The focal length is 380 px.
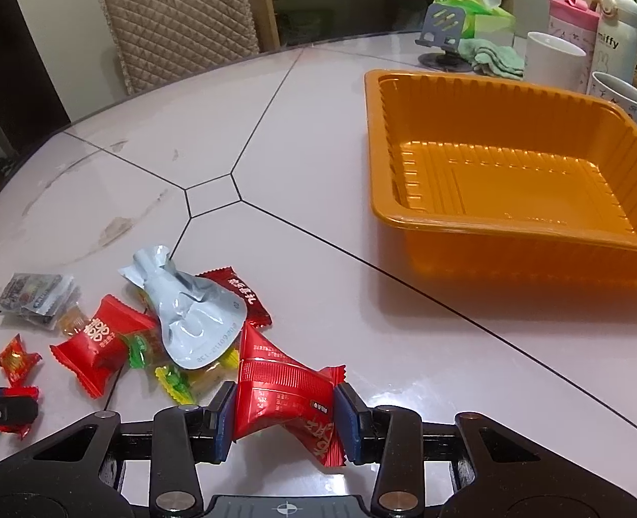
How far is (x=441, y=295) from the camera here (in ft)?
0.762

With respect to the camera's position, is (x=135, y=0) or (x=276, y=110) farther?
(x=135, y=0)

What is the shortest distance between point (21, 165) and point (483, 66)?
718mm

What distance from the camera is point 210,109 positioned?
45.0cm

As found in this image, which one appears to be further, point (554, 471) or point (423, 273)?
point (423, 273)

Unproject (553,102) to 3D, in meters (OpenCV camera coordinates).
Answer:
(0.229, -0.156, 0.295)

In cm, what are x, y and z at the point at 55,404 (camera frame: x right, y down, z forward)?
(-17.6, 9.4, 19.7)

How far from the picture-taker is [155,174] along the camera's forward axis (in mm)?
359

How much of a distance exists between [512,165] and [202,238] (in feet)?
0.929

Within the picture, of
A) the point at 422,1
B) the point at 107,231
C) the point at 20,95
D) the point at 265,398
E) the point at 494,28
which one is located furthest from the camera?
the point at 20,95

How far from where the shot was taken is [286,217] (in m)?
0.292

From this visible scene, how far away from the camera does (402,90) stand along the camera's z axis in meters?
0.319

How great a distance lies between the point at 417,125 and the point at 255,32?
939mm

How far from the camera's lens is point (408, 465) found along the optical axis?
0.065 meters

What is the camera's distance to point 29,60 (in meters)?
1.885

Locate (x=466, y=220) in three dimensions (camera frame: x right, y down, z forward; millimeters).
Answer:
(74, -20, 178)

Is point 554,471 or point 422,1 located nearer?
point 554,471

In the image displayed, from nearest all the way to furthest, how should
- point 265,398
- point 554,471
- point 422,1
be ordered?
point 554,471 → point 265,398 → point 422,1

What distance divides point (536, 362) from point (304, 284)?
0.156 meters

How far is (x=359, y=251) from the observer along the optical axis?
0.263 m

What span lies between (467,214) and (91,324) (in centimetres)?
27.3

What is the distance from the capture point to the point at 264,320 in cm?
22.5

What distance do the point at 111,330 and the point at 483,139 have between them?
351 mm
